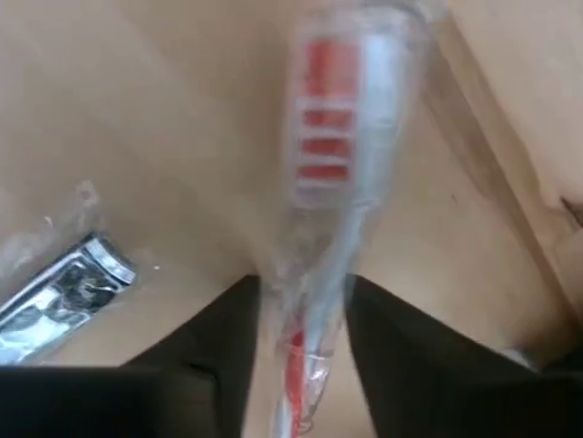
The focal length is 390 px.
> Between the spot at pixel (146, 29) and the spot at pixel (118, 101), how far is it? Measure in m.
0.015
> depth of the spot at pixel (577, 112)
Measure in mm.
97
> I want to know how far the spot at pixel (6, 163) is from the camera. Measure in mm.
80
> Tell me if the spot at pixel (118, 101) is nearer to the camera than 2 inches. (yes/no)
no
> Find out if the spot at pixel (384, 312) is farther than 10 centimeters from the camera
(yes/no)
no
